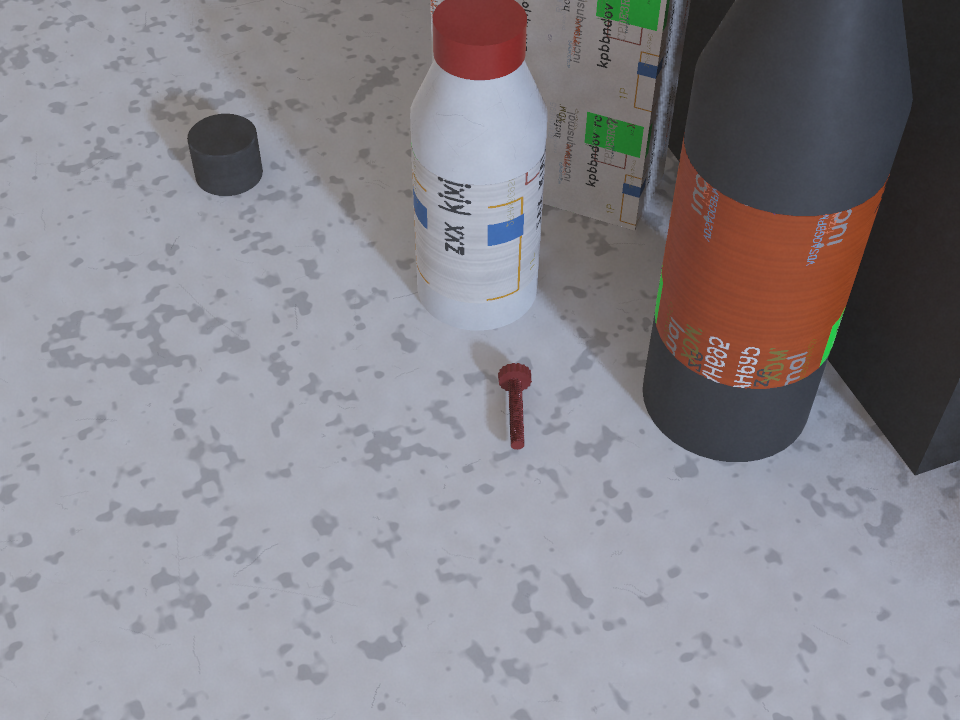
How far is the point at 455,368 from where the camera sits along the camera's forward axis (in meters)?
0.461

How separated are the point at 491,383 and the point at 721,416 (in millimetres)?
86

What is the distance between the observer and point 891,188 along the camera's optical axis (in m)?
0.399

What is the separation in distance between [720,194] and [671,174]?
0.600ft

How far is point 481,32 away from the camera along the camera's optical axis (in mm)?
392

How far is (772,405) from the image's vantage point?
0.412 meters

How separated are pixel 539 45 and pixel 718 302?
13.8cm

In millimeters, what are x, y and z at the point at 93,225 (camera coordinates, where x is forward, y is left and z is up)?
(510, 157, 55)

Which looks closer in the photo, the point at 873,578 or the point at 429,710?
the point at 429,710

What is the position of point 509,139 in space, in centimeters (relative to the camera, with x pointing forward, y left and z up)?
(41.0, -1.0, 7.2)

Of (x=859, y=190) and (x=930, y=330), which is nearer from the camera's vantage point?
(x=859, y=190)

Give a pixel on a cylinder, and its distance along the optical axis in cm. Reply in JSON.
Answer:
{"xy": [225, 154], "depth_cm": 50.6}

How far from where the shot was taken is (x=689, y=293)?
389 millimetres

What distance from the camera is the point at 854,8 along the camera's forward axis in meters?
0.312

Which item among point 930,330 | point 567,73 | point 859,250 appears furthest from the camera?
point 567,73

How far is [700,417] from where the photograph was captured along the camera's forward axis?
42.2cm

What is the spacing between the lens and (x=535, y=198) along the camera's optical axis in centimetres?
43.9

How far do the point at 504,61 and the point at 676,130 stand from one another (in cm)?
15.8
